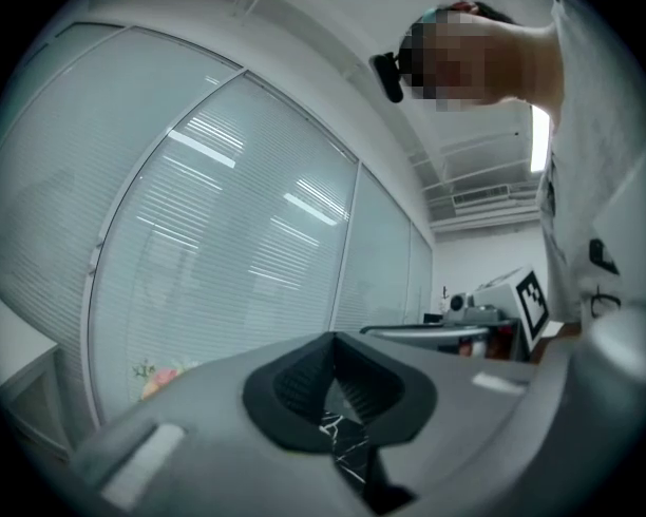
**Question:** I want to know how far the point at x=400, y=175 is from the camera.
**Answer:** 69.4 inches.

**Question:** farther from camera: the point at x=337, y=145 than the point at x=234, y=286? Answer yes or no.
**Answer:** Yes.

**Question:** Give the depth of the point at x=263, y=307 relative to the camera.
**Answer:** 26.9 inches.

